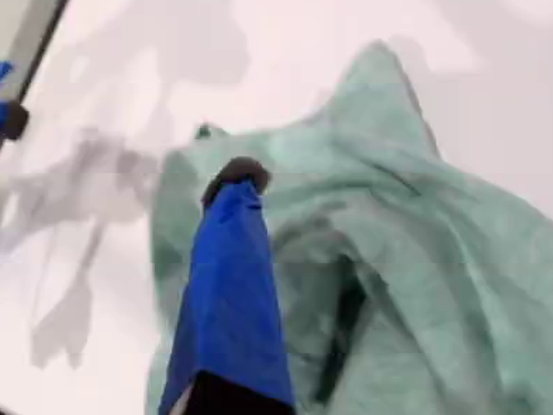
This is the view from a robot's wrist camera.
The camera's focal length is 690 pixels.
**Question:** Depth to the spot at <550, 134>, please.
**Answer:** 295 millimeters.

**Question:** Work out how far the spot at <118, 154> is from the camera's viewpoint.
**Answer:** 501 millimeters.

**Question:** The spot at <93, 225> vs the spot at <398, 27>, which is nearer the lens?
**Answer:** The spot at <398, 27>.

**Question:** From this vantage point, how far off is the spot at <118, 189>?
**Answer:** 483 millimeters.

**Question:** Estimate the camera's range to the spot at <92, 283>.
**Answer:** 461 millimeters.

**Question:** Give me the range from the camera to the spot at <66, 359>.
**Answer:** 445 millimeters.

